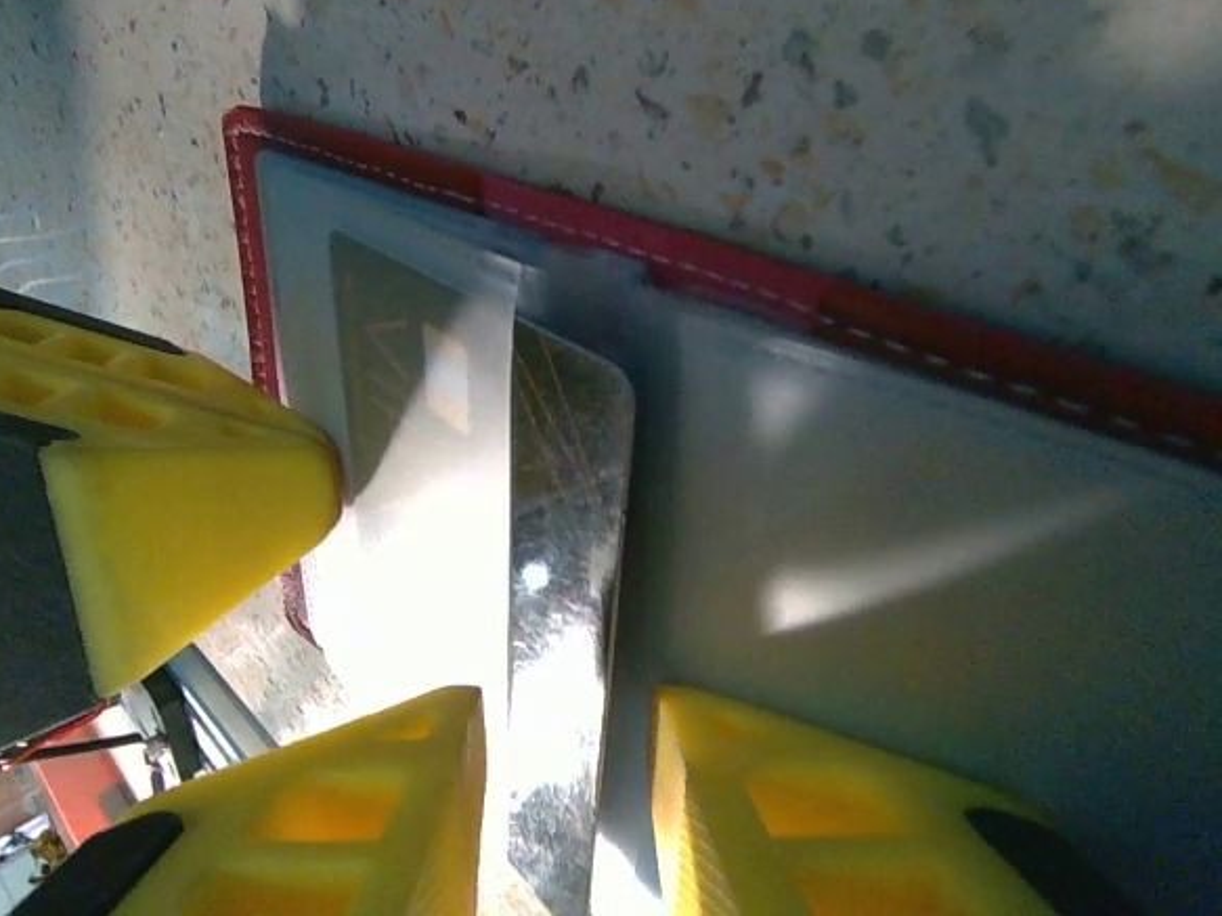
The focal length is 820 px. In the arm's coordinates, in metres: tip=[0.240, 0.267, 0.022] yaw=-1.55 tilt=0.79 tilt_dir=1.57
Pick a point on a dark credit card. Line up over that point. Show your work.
Dark credit card: pixel (566, 495)
Where the gripper would land: (604, 697)
Offset right in the picture ≈ -0.005 m
Offset up in the picture ≈ 0.025 m
Picture right, in the arm's axes = (cos(yaw), sin(yaw)) = (cos(-1.55), sin(-1.55)) = (0.021, -1.000)
Picture up, in the arm's axes = (-sin(yaw), cos(yaw)) = (1.000, 0.021)
Move = offset right · picture right + offset up · picture up = -0.005 · (0.021, -1.000) + 0.025 · (1.000, 0.021) = (0.025, 0.006) m
New position = tip + move = (0.240, 0.267) + (0.025, 0.006) = (0.265, 0.273) m
Length of the move = √(0.025² + 0.006²) = 0.026 m
Lined up before moving (within 0.02 m)? 0.026 ≥ 0.02, so no
